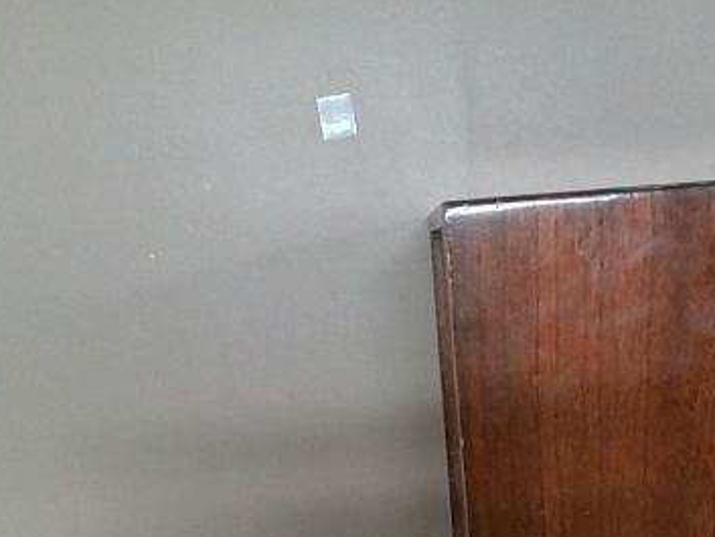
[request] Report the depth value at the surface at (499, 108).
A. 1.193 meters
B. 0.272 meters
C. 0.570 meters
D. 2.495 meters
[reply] C
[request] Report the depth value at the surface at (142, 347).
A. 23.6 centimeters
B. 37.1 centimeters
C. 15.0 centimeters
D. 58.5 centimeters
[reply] D
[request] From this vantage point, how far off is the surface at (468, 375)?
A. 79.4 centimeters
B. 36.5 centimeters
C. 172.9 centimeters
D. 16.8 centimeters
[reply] B
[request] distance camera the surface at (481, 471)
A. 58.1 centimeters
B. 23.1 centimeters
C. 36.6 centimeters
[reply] C
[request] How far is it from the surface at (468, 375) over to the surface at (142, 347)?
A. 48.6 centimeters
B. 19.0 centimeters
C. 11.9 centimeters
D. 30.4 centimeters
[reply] D
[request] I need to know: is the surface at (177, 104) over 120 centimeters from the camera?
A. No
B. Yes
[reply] A
